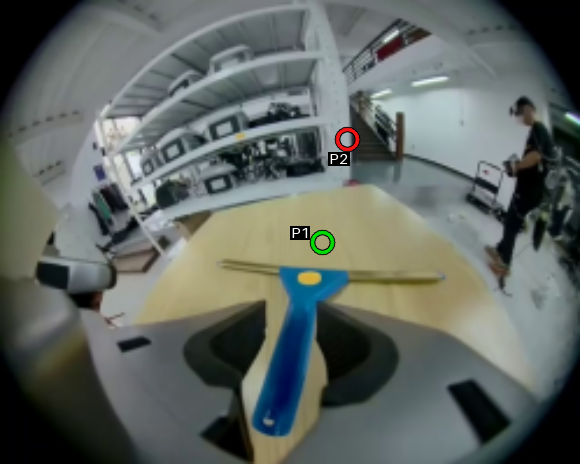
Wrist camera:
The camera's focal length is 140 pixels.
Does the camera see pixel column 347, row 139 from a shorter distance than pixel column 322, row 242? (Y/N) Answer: N
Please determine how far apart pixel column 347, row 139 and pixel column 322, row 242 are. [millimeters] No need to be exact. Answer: 1289 millimetres
